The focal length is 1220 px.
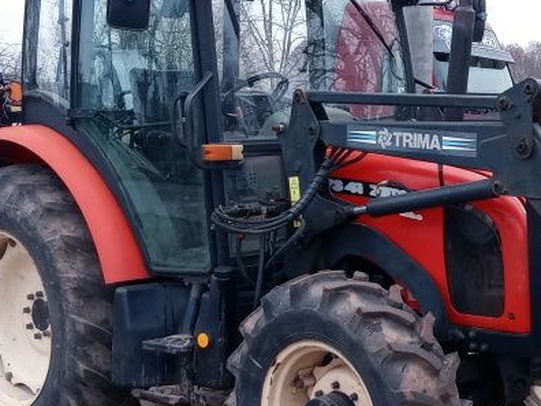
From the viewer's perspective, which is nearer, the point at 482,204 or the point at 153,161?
the point at 482,204

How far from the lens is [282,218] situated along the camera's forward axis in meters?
5.06

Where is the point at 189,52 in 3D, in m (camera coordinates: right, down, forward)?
(-0.34, -0.65, 5.41)

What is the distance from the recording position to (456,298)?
4796 millimetres

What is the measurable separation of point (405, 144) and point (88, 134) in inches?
68.4

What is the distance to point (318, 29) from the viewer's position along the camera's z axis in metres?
5.69

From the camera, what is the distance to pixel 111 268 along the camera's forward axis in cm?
550

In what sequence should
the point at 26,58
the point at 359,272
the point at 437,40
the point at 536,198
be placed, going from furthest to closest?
the point at 437,40 → the point at 26,58 → the point at 359,272 → the point at 536,198

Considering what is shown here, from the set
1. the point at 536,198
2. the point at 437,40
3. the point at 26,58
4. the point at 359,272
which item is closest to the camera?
the point at 536,198

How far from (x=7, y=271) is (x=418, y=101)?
2583mm

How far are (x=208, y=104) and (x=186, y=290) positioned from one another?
33.3 inches

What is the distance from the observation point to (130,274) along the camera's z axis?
555 cm

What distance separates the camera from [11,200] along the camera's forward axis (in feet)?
19.2

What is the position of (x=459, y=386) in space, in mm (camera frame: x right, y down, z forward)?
(794, 774, 5095)

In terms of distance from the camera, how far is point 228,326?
5.43 m

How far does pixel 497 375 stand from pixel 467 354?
17cm

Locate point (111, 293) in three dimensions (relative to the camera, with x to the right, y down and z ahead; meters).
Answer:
(-0.70, 0.41, 5.63)

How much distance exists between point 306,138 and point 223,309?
0.85 metres

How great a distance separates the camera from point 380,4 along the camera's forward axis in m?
5.86

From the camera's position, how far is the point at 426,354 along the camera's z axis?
14.2 ft

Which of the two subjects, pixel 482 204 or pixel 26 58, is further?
pixel 26 58

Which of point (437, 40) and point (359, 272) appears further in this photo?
point (437, 40)

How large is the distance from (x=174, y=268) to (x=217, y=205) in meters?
0.38
